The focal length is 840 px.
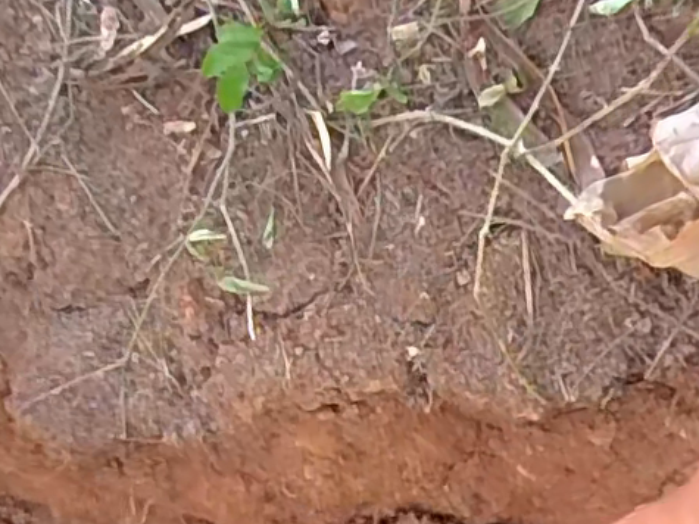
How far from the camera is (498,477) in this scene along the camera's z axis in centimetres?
76.6

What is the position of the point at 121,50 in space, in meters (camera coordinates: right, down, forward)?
(-0.211, -0.195, 0.778)

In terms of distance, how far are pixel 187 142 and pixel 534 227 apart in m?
0.320

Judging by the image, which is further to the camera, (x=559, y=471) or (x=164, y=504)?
(x=164, y=504)

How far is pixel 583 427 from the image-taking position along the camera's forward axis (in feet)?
2.339

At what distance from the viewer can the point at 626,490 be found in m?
0.752

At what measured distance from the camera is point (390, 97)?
2.387 ft

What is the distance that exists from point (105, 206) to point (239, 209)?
0.434ft

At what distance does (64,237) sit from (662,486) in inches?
22.95

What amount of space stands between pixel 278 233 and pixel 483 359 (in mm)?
207

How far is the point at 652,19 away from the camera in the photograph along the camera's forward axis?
0.705 metres

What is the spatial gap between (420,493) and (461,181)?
0.978 ft

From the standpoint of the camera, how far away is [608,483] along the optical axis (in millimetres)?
750

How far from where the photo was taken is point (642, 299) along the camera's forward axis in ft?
2.228

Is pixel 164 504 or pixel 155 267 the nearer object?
pixel 155 267

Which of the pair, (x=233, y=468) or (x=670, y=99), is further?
(x=233, y=468)

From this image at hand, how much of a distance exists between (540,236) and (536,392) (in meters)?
0.127

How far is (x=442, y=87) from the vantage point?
73.3 cm

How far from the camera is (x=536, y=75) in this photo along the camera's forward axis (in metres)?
0.728

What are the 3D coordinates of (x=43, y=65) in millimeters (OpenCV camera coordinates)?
(-296, -190, 817)

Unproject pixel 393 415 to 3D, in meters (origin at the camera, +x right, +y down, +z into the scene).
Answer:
(0.039, 0.134, 0.738)
